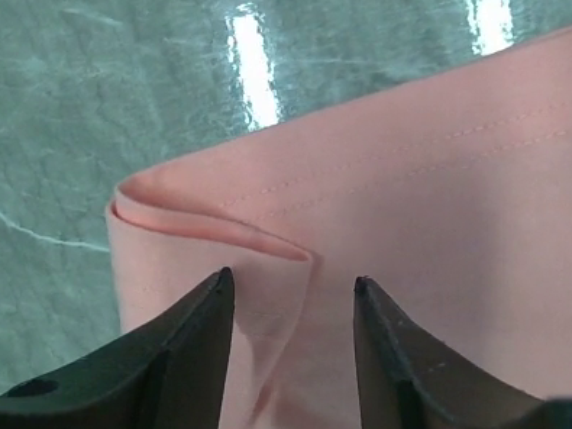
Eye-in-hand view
pixel of the pink cloth: [549, 158]
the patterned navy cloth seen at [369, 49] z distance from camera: patterned navy cloth not visible
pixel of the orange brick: no orange brick visible
